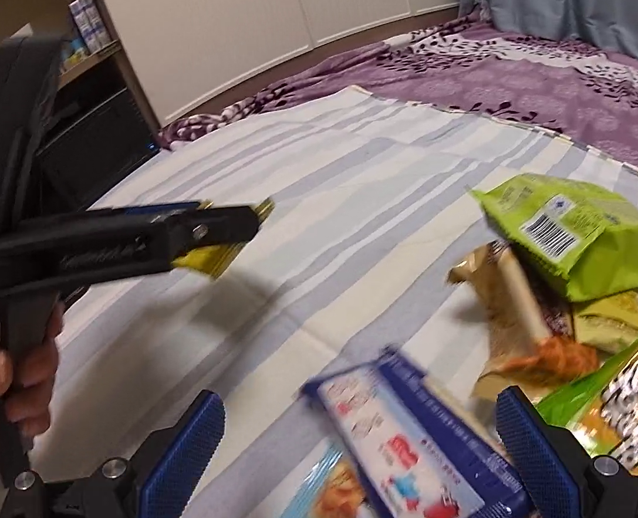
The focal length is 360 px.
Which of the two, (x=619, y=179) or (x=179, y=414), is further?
(x=619, y=179)

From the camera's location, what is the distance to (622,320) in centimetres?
13.4

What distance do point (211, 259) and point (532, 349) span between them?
15.3 centimetres

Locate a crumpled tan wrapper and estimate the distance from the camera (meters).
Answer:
[503,308], 0.156 meters

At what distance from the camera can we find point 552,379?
0.116 meters

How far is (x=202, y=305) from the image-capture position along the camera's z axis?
0.253 metres

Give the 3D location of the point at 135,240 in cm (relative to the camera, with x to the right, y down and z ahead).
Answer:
(-6.4, -0.8, 11.3)

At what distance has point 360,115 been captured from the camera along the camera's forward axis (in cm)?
59.9

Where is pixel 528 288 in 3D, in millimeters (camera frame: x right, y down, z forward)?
(90, 11, 138)

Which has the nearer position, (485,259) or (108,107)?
(485,259)

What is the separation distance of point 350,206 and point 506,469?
0.252 meters

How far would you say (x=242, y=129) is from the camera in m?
0.575

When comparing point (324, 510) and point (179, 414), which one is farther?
point (179, 414)

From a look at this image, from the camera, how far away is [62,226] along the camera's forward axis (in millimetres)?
97

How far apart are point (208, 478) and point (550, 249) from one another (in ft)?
0.659

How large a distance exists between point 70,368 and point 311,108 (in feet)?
1.952

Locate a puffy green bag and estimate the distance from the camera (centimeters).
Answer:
[578, 232], 13.4 centimeters

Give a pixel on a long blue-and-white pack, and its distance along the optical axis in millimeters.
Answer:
(421, 461), 96 millimeters

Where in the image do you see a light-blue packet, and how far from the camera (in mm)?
[330,508], 115 mm

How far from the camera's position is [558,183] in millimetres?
167

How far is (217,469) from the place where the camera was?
15.6 centimetres
